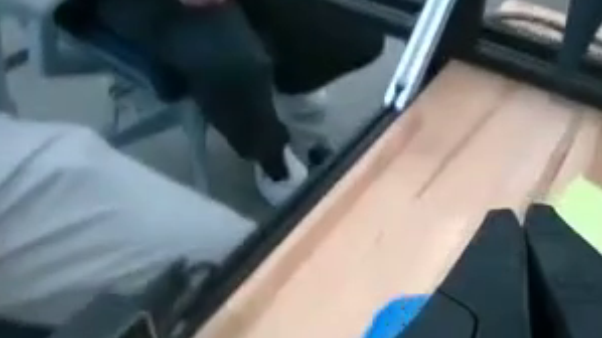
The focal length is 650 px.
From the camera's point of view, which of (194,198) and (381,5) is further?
(194,198)

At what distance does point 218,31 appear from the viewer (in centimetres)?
110.0

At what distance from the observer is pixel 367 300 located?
0.41 meters

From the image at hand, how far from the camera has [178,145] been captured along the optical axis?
5.312 ft

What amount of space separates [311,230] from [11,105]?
0.69m

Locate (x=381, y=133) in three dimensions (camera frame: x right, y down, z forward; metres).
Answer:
(0.068, -0.029, 0.543)

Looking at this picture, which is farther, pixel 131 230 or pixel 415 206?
pixel 131 230

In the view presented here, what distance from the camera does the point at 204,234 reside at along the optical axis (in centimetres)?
74.1

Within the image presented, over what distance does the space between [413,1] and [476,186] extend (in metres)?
0.28

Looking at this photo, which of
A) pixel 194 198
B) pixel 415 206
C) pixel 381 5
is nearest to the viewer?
pixel 415 206

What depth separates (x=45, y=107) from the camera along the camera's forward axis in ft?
4.98

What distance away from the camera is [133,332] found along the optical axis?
13.37 inches

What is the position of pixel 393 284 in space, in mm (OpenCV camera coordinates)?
(60, 74, 421)

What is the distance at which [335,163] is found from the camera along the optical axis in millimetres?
513

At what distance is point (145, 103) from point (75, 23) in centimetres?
26.6

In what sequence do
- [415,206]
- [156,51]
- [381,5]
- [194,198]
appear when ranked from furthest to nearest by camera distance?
[156,51]
[194,198]
[381,5]
[415,206]

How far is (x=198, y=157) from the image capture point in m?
1.57

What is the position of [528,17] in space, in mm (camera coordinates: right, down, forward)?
(251, -169, 685)

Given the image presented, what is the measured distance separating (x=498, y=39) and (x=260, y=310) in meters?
0.39

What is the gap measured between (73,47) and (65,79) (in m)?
0.28

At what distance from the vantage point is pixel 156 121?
4.927ft
